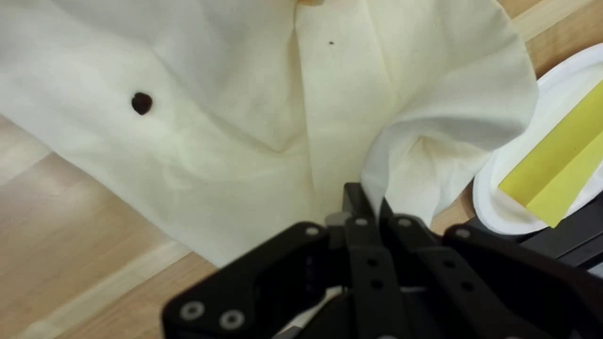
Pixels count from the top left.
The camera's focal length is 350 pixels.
Query: How far back from the lens is point (134, 143)?
1) 15.5 centimetres
2) 33.5 centimetres
3) 22.7 centimetres
4) 49.2 centimetres
Result: 3
Query: Could you figure out which of point (175, 148) and point (558, 273) is farther away?
1) point (558, 273)
2) point (175, 148)
Result: 2
Query: How far back from the lens is point (248, 152)?
1) 23.8 centimetres
2) 49.8 centimetres
3) 34.4 centimetres
Result: 1
